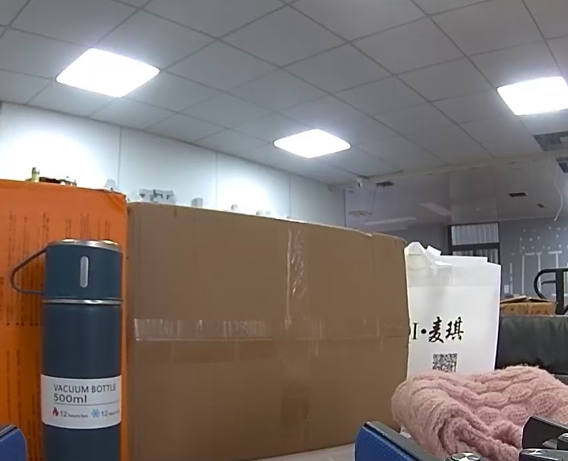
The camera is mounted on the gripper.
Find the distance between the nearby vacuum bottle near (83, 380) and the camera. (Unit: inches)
13.2 in.
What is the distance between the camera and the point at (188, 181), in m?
4.919 m.
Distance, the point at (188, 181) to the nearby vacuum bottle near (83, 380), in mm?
4686 mm.
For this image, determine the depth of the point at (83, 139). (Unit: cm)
414.1 cm.
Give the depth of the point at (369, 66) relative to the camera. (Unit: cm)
347.2 cm.
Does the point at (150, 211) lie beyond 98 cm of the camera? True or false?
False.
